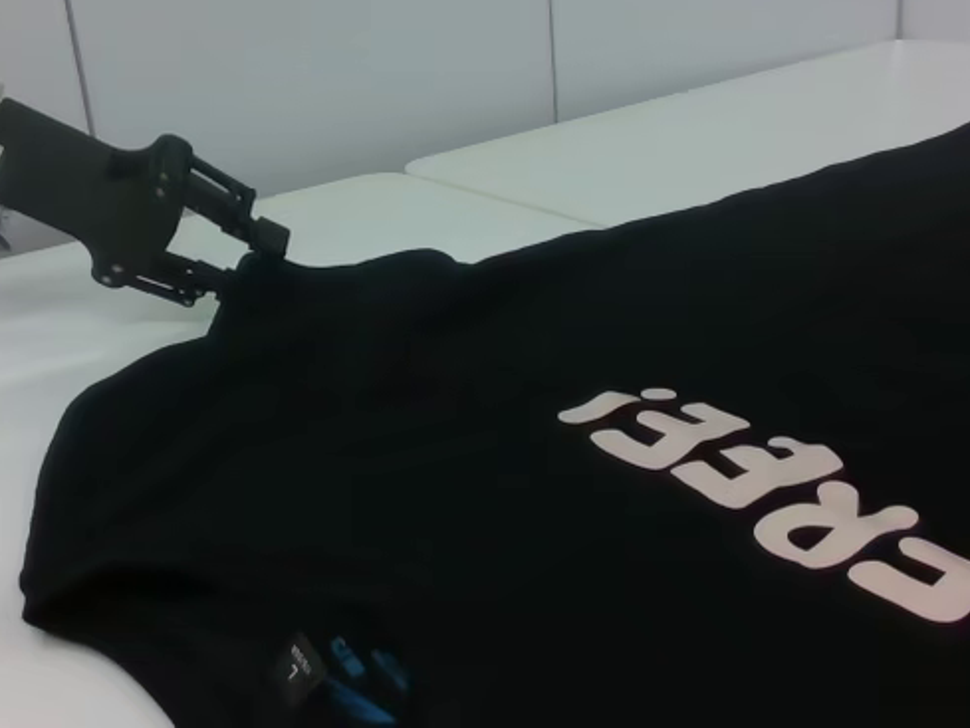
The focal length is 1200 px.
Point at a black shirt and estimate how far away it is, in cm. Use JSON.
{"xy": [655, 471], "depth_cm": 42.9}
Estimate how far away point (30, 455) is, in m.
0.504
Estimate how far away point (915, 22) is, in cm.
119.4
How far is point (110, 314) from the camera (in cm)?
66.4
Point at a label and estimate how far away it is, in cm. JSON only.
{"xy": [302, 669], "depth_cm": 31.9}
